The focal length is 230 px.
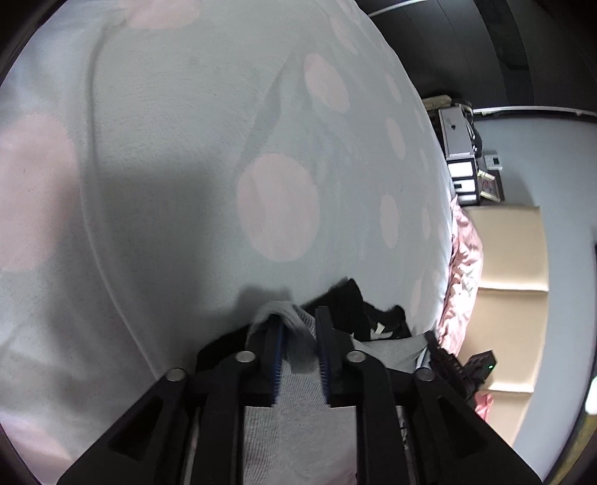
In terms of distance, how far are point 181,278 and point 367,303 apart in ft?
0.485

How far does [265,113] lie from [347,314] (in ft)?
0.504

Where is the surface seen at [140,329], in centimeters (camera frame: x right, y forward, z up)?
(-7.8, 8.9, -3.8)

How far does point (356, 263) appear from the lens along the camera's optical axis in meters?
0.178

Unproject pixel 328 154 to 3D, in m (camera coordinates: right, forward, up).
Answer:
(0.022, 0.160, 0.073)

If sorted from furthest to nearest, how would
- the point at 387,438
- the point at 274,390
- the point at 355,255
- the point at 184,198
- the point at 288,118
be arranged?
the point at 355,255 → the point at 288,118 → the point at 184,198 → the point at 274,390 → the point at 387,438

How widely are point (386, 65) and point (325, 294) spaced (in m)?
0.334

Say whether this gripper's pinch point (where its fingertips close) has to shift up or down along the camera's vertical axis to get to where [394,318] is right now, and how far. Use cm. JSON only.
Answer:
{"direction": "down", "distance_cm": 3.6}

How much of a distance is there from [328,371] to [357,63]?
0.942 ft

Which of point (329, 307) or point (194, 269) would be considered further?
point (329, 307)

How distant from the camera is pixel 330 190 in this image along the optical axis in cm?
16.1

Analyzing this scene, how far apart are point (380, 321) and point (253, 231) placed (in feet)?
0.495

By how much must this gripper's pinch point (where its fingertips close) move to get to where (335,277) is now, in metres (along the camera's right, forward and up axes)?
(0.027, 0.034, 0.017)

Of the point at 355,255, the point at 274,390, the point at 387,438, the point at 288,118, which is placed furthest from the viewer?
the point at 355,255

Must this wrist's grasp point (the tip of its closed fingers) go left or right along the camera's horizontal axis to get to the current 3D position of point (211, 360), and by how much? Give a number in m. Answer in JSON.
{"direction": "left", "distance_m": 0.045}

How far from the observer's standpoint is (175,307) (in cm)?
10.0

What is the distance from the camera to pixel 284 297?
139 mm

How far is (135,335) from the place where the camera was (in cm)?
8.7

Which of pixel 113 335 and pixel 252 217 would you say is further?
pixel 252 217

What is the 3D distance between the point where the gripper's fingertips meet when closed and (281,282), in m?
0.021

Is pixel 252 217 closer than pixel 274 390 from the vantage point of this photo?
No

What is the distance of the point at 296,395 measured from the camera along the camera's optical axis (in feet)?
0.427

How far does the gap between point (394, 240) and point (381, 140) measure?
103mm

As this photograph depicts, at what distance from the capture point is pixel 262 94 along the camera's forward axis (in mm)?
126

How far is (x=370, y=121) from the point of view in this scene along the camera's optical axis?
7.63 inches

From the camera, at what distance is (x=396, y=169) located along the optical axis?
221 mm

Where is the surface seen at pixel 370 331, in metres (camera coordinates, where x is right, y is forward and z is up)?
(0.062, 0.184, -0.069)
